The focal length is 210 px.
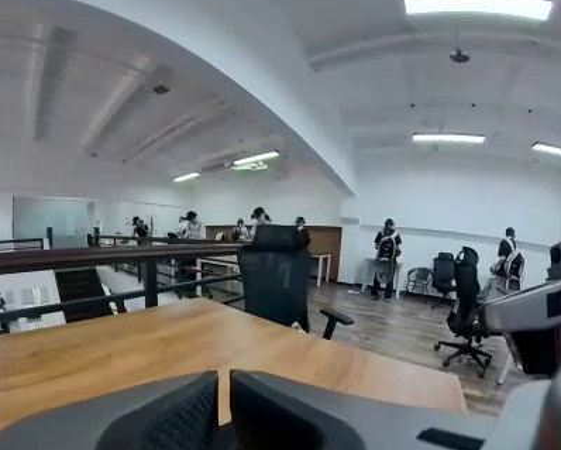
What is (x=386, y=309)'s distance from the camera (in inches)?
137.08

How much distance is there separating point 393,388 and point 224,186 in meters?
6.366

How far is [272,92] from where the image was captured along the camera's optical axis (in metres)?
1.859

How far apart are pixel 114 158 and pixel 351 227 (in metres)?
6.638

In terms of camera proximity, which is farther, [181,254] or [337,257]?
[337,257]

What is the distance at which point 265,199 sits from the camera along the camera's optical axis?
5.910 m

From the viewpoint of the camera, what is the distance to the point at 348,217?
5.114 m

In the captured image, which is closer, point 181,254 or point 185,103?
point 181,254

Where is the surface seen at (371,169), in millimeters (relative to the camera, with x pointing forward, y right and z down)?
(4951, 2071, -1267)

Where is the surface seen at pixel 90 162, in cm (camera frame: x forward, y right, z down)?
(438.0, -497.0, -200.5)

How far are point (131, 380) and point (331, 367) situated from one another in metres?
0.462

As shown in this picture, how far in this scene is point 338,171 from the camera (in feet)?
11.878

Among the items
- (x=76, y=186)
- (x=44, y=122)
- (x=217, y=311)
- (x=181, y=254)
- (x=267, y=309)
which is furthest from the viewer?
(x=76, y=186)

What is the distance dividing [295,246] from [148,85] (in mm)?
3507

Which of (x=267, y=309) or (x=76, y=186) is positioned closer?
(x=267, y=309)

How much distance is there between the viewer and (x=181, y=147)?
500.7 centimetres

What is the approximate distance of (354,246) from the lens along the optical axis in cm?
507.7

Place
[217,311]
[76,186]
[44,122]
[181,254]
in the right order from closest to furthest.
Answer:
1. [217,311]
2. [181,254]
3. [44,122]
4. [76,186]

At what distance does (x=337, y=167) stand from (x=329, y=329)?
2.876m

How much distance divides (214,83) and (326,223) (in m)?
4.396

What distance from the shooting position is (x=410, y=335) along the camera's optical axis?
8.185ft

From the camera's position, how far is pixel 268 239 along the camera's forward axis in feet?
4.416

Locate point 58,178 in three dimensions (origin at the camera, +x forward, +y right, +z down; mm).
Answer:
(3587, -5391, -1537)
